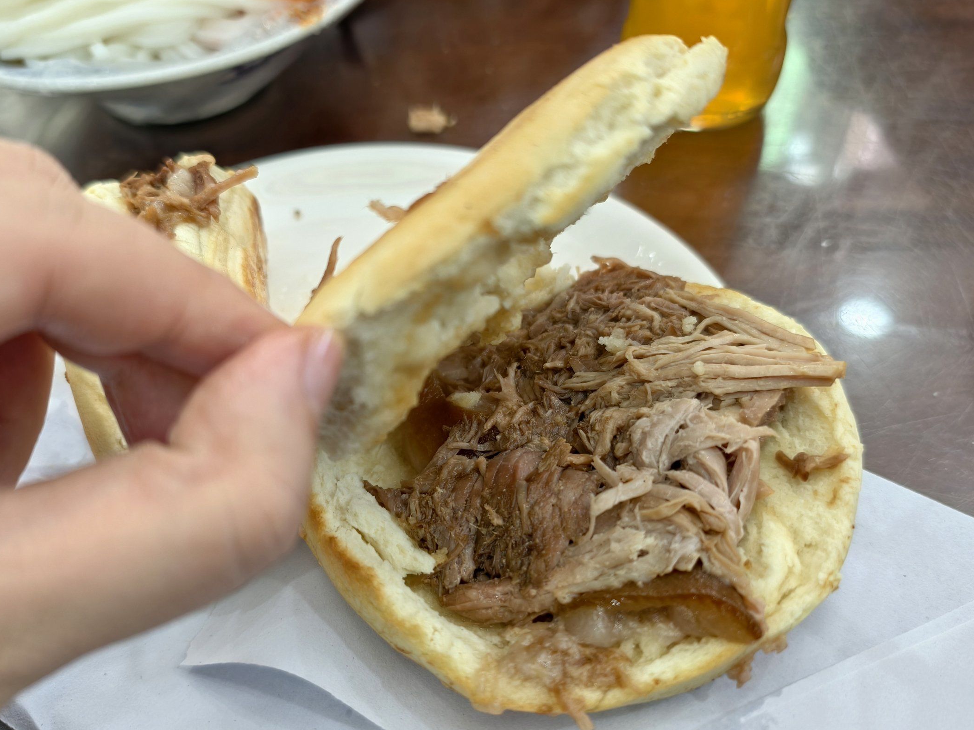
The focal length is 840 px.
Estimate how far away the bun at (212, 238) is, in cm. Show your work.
Edges: (150, 171), (118, 453)
Real span ≈ 6.8 cm
Span in pixels = √((150 - 118)² + (453 - 171)²) = 284 px
Distance = focal length × real span / span in pixels = 840 × 6.8 / 284 = 20.1 cm
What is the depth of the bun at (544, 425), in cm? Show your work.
Edges: (583, 65), (583, 729)
Real span ≈ 12.9 cm
Span in pixels = 729 - 65 = 664 px
Distance = focal length × real span / span in pixels = 840 × 12.9 / 664 = 16.3 cm
